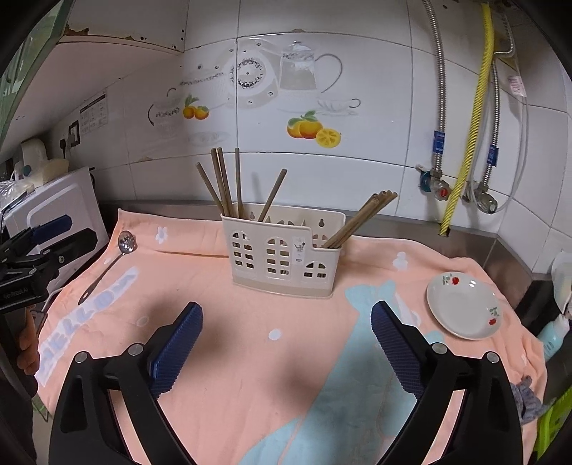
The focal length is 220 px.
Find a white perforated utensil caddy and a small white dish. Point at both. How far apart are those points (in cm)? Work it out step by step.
White perforated utensil caddy: at (275, 255), depth ≈ 35.0 cm
Small white dish: at (461, 302), depth ≈ 33.1 cm
Gap in the image plane ≈ 39.1 cm
Depth gap = 35.0 − 33.1 = 1.9 cm
Straight-line distance = √(gap in the image plane² + depth gap²) = √(39.1² + 1.9²) = 39.1 cm
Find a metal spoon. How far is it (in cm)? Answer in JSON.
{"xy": [126, 241], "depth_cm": 47.9}
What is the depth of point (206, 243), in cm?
46.5
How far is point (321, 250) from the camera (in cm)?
32.9
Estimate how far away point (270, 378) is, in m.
0.25
